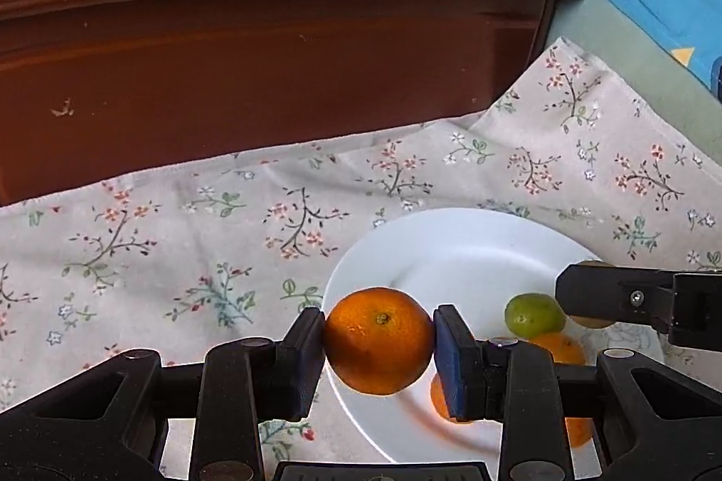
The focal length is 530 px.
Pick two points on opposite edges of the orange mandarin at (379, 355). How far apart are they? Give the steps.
True size ≈ 3.1 cm
Edge pixels: (379, 287), (379, 395)
Size in pixels = 395 − 287 = 108 px
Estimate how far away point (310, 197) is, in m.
0.347
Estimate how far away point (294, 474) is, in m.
0.058
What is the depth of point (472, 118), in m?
0.449
